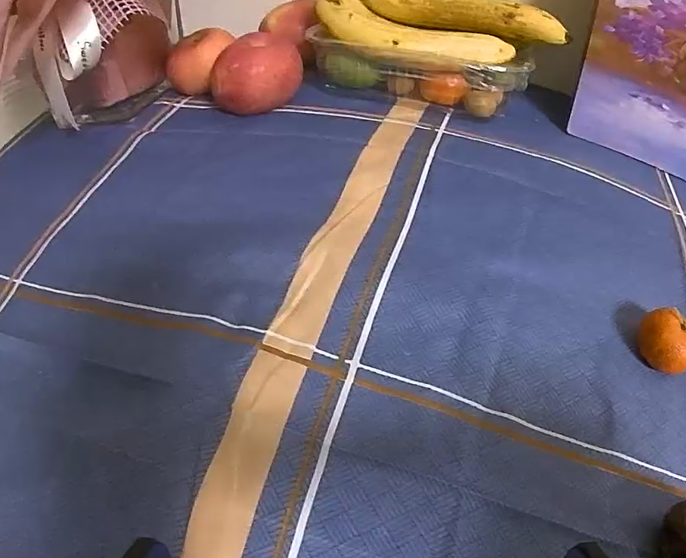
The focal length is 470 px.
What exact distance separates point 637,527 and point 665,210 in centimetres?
25.2

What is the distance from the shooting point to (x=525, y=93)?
1.375 feet

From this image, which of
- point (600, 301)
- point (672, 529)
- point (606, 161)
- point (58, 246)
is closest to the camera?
point (672, 529)

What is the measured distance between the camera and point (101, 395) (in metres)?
0.203

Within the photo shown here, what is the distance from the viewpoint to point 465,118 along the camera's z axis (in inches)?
14.51

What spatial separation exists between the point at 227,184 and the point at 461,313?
17.6cm

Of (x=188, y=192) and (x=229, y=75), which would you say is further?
(x=229, y=75)

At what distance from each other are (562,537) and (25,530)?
242 mm

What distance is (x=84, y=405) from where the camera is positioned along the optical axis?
0.653 feet

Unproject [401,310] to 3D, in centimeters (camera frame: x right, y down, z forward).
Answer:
(2.9, 1.5, 23.1)

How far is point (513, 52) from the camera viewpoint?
1.141ft

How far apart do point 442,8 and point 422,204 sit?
202 mm

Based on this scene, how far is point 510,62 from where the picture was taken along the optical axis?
0.344 m

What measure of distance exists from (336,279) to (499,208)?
119 millimetres

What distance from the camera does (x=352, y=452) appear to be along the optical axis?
183 millimetres

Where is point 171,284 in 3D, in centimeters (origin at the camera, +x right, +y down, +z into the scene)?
(-9.4, -0.1, 24.7)

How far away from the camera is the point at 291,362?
0.694 feet

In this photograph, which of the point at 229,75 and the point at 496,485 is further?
the point at 229,75

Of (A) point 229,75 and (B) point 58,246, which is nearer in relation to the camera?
(B) point 58,246

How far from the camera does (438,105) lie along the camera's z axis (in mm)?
382

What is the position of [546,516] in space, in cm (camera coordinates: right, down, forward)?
(8.5, 9.4, 16.1)

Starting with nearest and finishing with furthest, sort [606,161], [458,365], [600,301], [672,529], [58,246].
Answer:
[672,529], [458,365], [600,301], [58,246], [606,161]

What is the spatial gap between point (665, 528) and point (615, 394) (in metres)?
0.074
